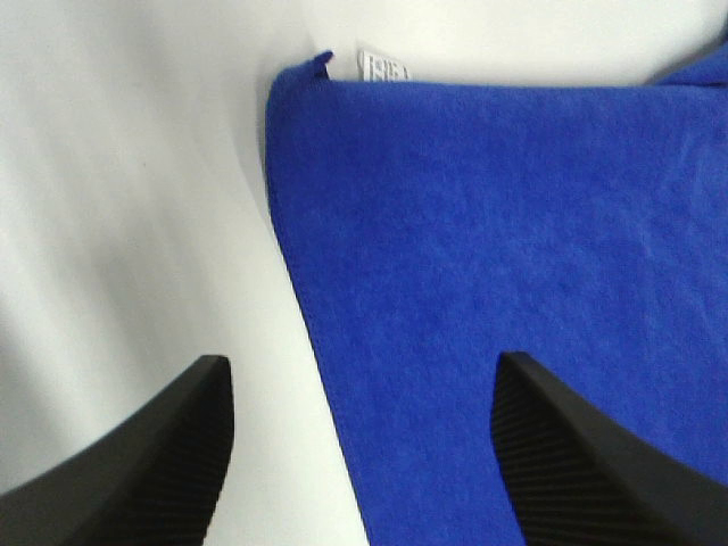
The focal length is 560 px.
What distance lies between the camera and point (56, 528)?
0.199 feet

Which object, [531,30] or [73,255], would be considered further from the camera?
[531,30]

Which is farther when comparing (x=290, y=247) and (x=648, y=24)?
(x=648, y=24)

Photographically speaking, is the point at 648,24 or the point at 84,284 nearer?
the point at 84,284

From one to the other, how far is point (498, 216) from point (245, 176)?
0.130 metres

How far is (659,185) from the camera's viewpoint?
0.316 m

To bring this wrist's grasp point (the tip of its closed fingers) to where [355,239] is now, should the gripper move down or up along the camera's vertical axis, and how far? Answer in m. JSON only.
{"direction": "up", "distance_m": 0.036}

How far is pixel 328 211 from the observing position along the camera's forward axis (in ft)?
0.859

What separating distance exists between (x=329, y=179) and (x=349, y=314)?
0.066m

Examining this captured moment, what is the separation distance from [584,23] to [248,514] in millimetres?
296

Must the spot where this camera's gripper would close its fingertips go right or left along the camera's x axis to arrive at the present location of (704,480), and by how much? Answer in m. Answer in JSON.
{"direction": "right", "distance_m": 0.044}

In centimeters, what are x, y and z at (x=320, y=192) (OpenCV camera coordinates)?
(-1.9, -2.6, 26.0)

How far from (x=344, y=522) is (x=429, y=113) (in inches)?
8.18

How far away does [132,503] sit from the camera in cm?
7.0

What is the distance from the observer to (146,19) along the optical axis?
230 mm

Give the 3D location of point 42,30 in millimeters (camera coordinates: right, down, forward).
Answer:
(-124, -84, 219)

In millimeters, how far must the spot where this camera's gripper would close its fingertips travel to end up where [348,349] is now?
153

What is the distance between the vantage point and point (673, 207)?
0.321m

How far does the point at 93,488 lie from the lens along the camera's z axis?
70mm

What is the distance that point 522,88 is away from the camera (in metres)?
0.286

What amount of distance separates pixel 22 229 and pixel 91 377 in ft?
0.219

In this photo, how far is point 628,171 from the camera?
1.014 ft

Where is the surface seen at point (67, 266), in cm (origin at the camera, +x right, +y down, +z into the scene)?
(-12.0, 0.8, 23.2)

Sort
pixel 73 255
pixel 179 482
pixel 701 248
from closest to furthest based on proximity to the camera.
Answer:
pixel 179 482 → pixel 73 255 → pixel 701 248

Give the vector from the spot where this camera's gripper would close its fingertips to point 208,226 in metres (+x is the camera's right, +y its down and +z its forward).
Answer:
(-0.067, -0.041, 0.126)

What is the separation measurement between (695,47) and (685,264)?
0.122 metres

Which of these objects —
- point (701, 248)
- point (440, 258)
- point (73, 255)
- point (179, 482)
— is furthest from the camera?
point (701, 248)
